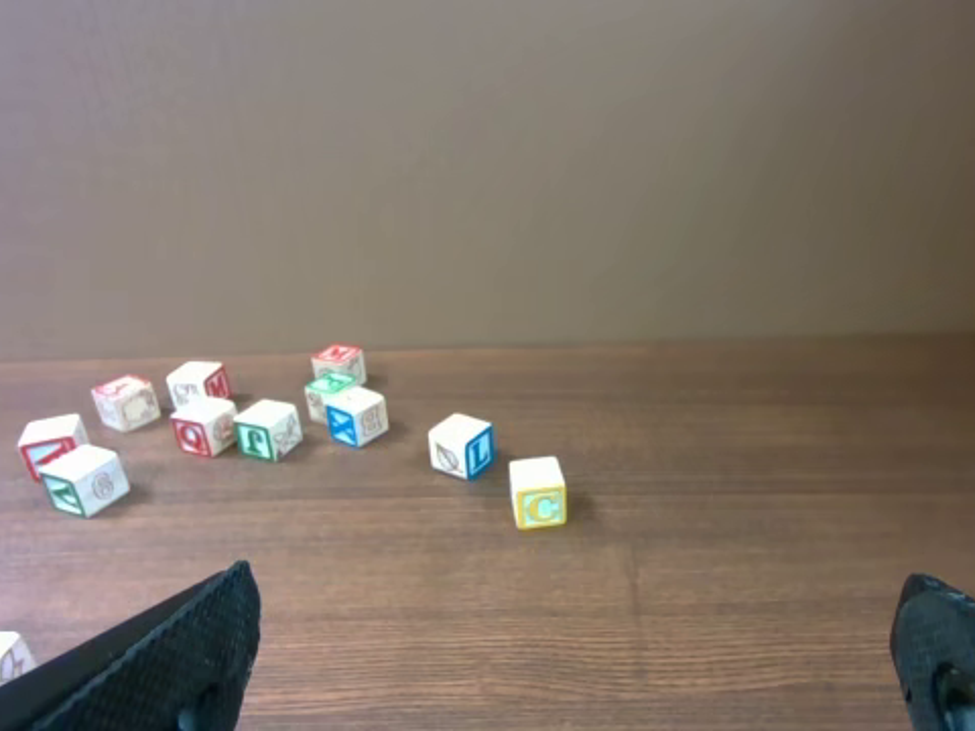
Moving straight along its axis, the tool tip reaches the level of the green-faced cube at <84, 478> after 25.5 cm.
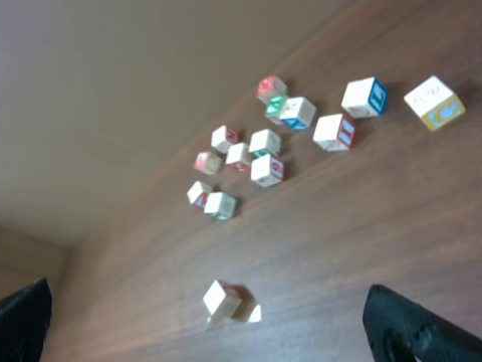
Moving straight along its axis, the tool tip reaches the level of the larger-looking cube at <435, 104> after 20.8 cm.
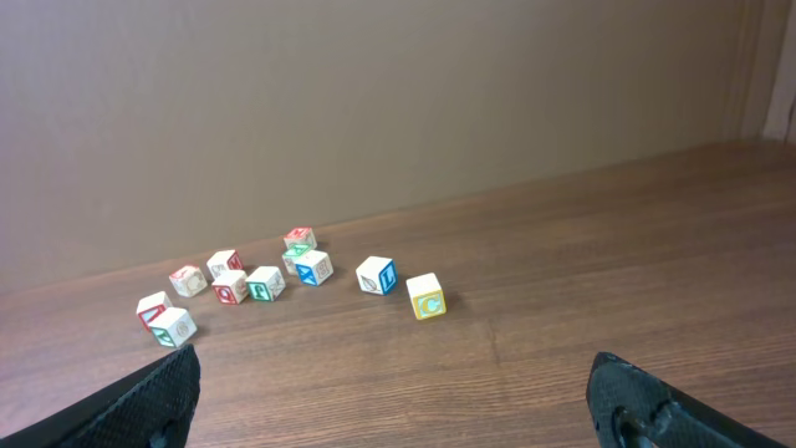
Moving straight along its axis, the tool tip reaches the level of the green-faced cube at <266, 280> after 32.6 cm.
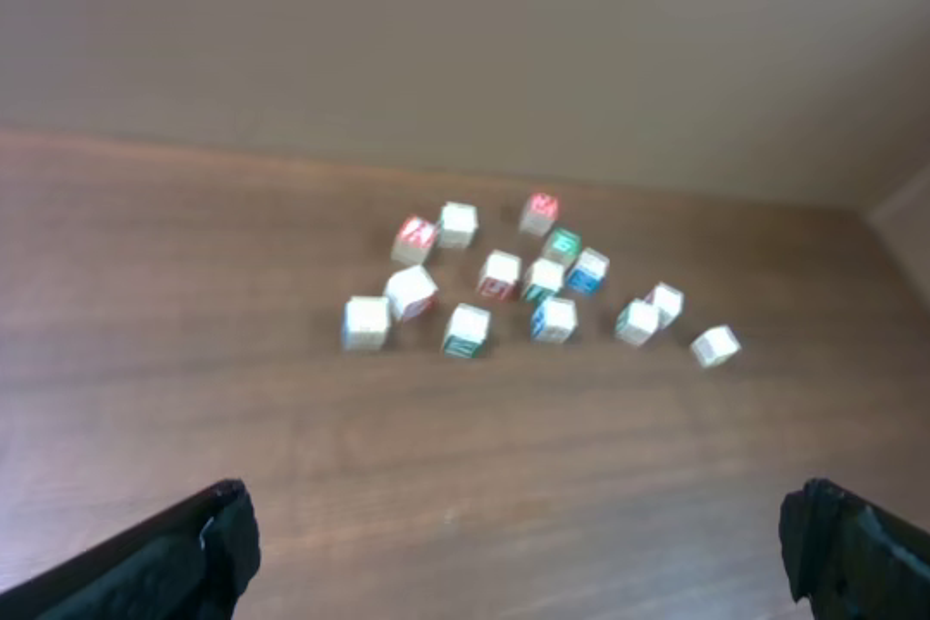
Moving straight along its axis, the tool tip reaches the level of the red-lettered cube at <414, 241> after 42.0 cm.
